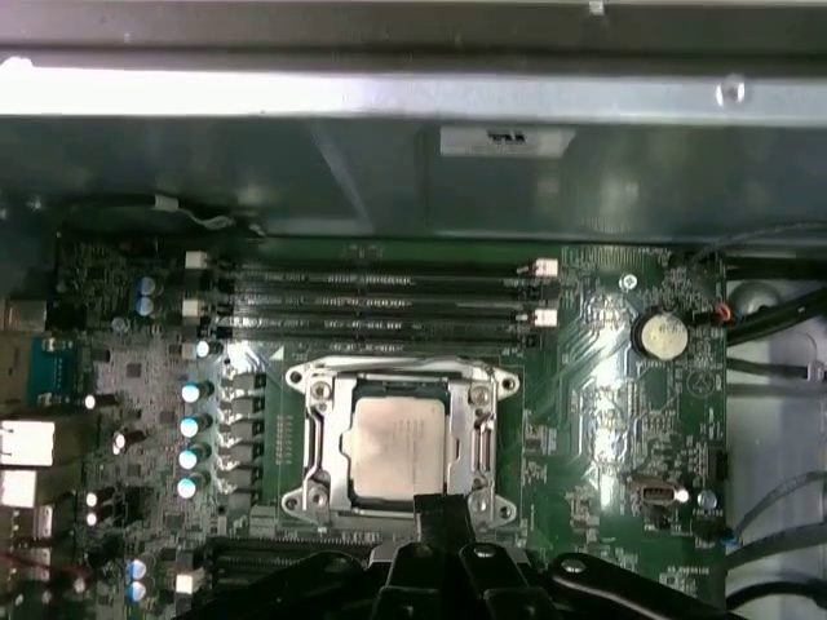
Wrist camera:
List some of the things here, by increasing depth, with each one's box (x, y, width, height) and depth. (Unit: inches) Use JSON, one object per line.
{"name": "black cable", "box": [724, 523, 103, 49], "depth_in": 6.8}
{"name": "black cable", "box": [56, 192, 208, 44], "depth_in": 8.2}
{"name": "black cable", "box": [686, 222, 141, 48], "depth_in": 8.6}
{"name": "silver CPU processor", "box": [282, 356, 237, 176], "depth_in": 8.6}
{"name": "metal CPU socket bracket", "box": [282, 356, 237, 176], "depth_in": 8.8}
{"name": "black cable", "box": [726, 580, 101, 31], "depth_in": 8.8}
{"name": "green motherboard", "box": [49, 239, 677, 380], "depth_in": 8.8}
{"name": "black memory slot", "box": [231, 306, 298, 23], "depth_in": 8.9}
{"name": "black memory slot", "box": [225, 313, 314, 23], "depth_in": 8.9}
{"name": "black memory slot", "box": [218, 258, 314, 21], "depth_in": 8.9}
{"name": "black memory slot", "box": [231, 287, 314, 22], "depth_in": 9.0}
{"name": "black cable", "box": [726, 288, 101, 58], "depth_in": 9.1}
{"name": "black cable", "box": [733, 470, 94, 69], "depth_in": 9.2}
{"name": "black cable", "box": [726, 358, 83, 22], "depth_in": 9.3}
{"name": "black cable", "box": [726, 257, 101, 25], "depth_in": 9.5}

